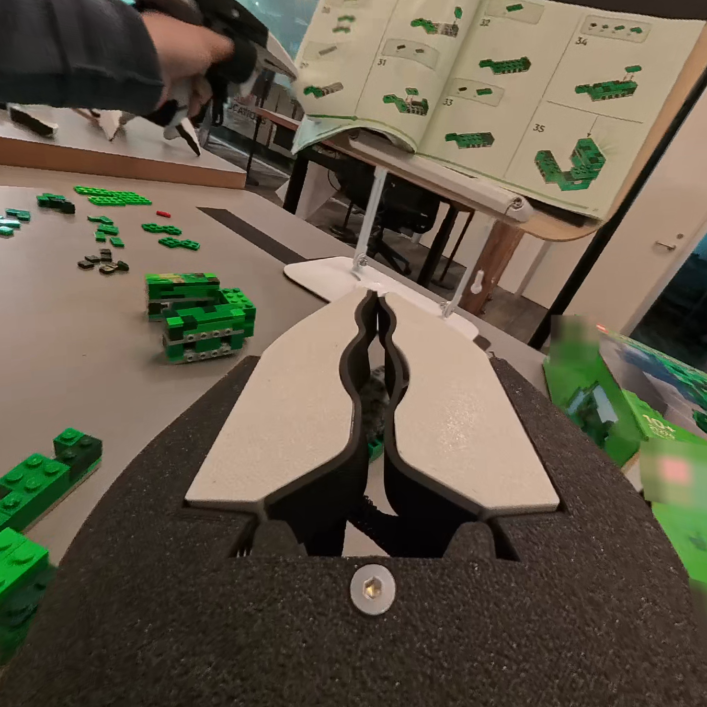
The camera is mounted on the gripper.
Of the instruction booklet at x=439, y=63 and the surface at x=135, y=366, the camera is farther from the instruction booklet at x=439, y=63.
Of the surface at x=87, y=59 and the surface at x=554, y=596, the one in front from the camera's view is the surface at x=554, y=596.
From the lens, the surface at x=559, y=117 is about 325 millimetres away.
